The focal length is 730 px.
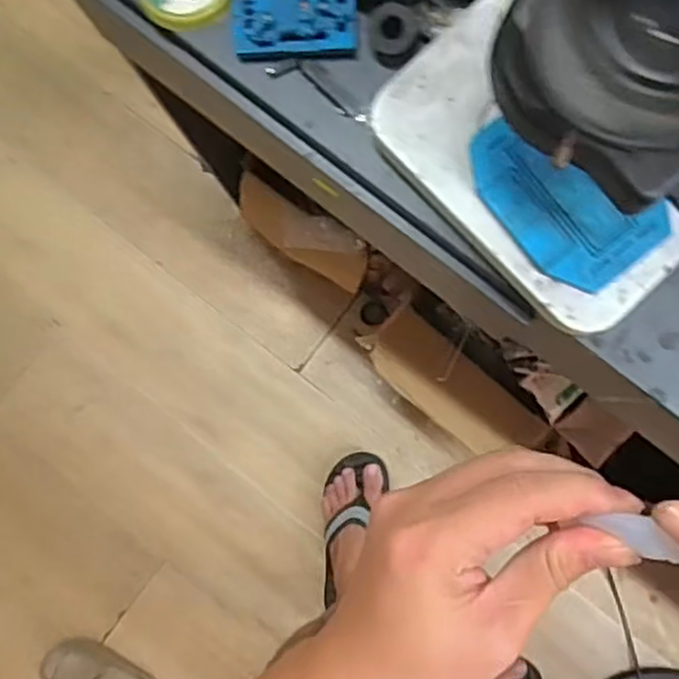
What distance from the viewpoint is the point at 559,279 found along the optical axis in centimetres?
42.6

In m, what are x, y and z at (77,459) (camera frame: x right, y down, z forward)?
(-0.453, 0.204, 1.279)

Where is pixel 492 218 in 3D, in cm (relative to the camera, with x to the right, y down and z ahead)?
(9.1, -7.3, 43.2)

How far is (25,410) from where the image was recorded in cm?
128.7

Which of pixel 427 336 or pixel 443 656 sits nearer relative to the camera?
pixel 443 656

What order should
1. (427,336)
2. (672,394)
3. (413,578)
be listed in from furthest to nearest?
(427,336)
(672,394)
(413,578)

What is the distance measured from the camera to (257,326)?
4.122ft

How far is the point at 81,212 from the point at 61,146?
132 mm

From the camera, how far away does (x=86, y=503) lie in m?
1.268

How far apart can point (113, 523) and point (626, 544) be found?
1.111 metres

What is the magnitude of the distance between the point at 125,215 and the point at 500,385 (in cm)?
72.9

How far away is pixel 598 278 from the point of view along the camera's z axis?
420mm

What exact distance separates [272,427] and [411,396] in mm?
349

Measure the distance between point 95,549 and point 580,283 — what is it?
42.12 inches

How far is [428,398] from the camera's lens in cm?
98.1

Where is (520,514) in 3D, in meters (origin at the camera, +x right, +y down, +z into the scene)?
(0.070, 0.067, 0.287)

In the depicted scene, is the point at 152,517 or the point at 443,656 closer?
the point at 443,656

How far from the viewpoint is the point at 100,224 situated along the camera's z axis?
4.250 feet

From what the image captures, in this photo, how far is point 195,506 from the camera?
4.126ft

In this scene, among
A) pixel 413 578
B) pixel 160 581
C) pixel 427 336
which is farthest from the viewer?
pixel 160 581

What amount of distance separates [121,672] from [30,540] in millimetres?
264

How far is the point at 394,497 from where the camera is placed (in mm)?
313
